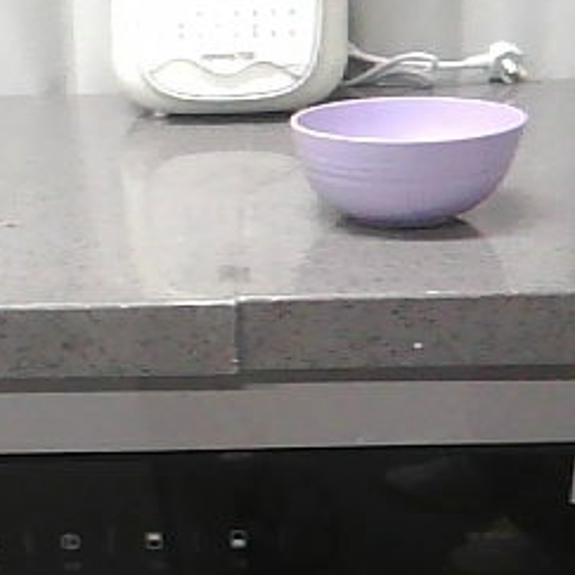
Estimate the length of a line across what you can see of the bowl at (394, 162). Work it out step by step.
Real size ≈ 11.6 cm
Opposite edges: (301, 162), (509, 162)
Size in the image = 509 - 301 = 208 px
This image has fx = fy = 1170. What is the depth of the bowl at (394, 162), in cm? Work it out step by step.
Distance = focal length × real size / size in the image = 1170 × 11.6 / 208 = 65.2 cm
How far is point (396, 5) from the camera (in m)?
1.136
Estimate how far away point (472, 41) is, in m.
1.152
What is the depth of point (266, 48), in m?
0.968
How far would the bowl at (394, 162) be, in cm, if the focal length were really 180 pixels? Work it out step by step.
Distance = focal length × real size / size in the image = 180 × 11.6 / 208 = 10.0 cm
